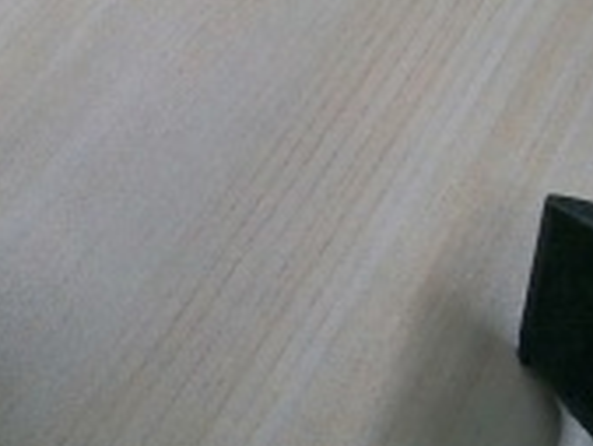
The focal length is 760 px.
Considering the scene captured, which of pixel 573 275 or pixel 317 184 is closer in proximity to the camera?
pixel 573 275

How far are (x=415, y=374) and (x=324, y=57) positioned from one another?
0.173 feet

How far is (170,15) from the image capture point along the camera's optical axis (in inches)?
4.98

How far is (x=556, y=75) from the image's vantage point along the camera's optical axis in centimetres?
13.3

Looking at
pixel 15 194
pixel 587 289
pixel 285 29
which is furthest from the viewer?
pixel 285 29

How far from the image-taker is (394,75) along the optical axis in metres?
0.128

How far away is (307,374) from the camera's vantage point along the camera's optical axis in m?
0.104

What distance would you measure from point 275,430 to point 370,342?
1.8cm

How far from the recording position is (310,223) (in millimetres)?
114

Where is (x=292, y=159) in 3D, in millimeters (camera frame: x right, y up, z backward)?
(-1, 10, -118)

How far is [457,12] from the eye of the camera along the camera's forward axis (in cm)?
13.6

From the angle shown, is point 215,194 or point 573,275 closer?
point 573,275

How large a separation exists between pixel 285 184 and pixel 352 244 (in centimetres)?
1.3

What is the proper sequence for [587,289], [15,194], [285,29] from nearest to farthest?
[587,289] → [15,194] → [285,29]

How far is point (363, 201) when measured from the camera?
117 millimetres

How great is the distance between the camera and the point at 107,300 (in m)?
0.104

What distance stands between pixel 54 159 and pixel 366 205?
0.156 feet

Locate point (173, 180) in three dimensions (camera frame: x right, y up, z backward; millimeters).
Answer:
(-19, 6, -113)

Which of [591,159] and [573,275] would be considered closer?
[573,275]

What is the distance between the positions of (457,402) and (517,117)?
0.048 m

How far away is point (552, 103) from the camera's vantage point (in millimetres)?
130

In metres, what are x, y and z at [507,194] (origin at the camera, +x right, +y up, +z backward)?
(0.031, 0.004, -0.121)
